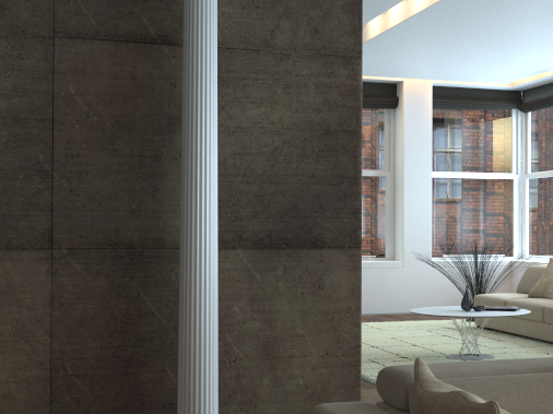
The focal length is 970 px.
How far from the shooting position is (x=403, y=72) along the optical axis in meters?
11.7

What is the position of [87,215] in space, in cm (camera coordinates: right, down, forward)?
(-89, 4, 476)

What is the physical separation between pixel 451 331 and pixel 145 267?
5.86 metres

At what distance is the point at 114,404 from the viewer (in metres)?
4.77

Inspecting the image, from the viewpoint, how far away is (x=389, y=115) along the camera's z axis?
12.7 meters

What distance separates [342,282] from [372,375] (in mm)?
2257

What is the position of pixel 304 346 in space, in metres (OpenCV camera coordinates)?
(0.14, 0.72, 4.99)

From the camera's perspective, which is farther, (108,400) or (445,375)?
(108,400)

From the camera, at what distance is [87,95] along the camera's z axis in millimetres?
4771

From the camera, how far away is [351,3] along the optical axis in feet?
16.7

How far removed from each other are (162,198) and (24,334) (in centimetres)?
90

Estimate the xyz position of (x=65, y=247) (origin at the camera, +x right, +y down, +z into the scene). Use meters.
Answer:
(-0.99, 0.19, 4.73)

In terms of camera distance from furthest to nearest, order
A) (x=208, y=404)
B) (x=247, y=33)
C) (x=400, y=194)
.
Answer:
(x=400, y=194), (x=247, y=33), (x=208, y=404)

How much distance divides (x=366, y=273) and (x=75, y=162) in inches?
308

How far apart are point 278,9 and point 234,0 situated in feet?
0.75

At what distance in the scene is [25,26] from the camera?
185 inches

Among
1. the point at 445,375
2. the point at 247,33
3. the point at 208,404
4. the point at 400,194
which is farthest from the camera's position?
the point at 400,194

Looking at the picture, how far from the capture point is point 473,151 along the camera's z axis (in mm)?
12978

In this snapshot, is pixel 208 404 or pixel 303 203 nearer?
pixel 208 404

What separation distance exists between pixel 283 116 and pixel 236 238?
67 centimetres

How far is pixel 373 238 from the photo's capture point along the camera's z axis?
1259 cm

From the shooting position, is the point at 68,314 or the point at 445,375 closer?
the point at 445,375

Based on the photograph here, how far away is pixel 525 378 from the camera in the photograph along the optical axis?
2.67m
